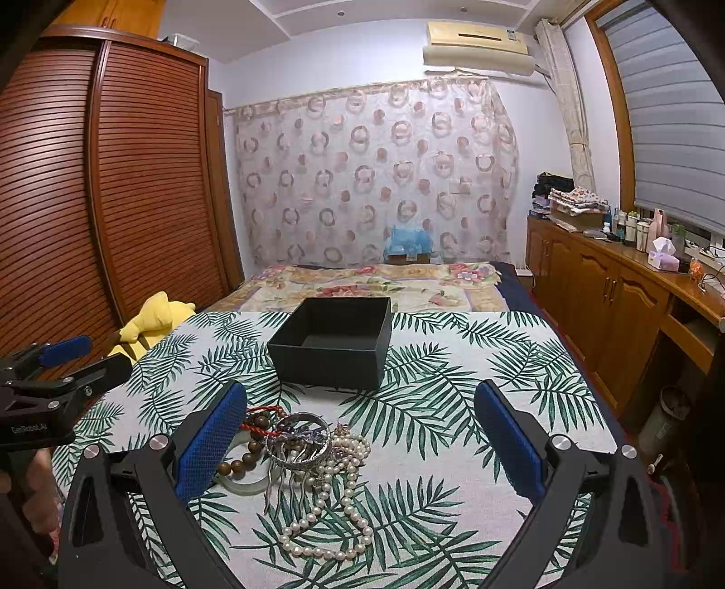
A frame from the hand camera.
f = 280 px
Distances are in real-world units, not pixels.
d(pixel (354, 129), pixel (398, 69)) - 2.1 ft
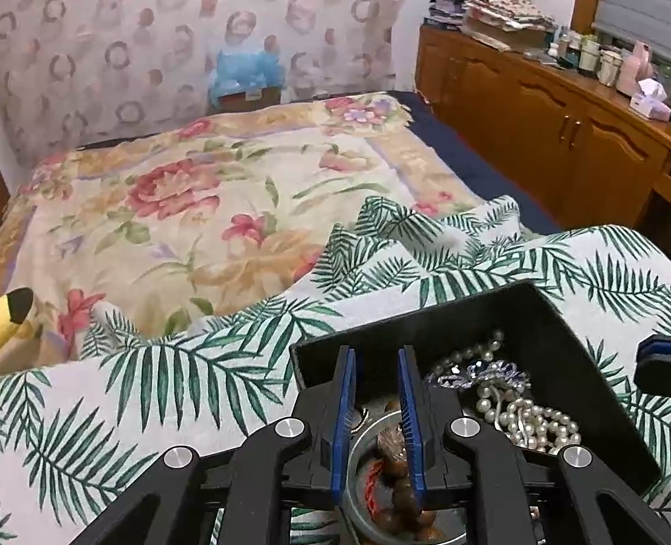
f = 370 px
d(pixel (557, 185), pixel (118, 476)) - 4.9 ft
